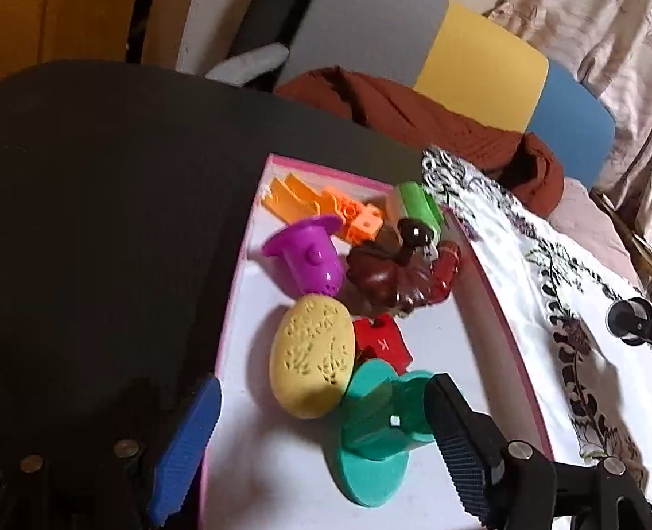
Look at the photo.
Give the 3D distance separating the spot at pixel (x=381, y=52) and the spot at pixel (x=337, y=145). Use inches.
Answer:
26.3 in
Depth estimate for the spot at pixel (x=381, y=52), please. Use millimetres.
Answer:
888 mm
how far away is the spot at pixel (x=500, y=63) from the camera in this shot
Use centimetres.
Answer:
85.9 cm
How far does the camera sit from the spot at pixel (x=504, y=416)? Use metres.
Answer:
0.203 m
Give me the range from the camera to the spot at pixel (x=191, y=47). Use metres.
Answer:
1.171 m
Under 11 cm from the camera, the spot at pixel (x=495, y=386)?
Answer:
no
